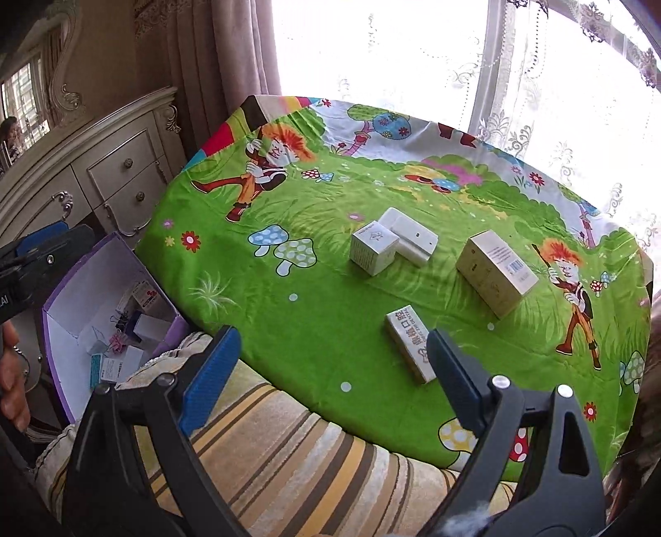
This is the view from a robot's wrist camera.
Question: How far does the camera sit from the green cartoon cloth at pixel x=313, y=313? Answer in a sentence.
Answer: The depth is 10.3 inches.

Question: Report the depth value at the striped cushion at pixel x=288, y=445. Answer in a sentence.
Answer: The depth is 5.2 inches.

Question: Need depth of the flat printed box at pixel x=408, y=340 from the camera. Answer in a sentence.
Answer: I'd estimate 8.8 inches.

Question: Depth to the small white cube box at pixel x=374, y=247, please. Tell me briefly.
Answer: Estimated at 10.6 inches.

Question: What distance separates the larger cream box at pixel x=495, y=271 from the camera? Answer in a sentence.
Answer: I'd estimate 9.5 inches.

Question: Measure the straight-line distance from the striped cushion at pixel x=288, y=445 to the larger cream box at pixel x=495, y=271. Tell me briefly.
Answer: About 10.3 inches, straight-line.

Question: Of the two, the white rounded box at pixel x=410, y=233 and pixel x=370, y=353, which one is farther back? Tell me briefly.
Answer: Probably the white rounded box at pixel x=410, y=233.

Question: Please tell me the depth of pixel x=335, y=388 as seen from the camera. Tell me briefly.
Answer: Looks like 8.2 inches.

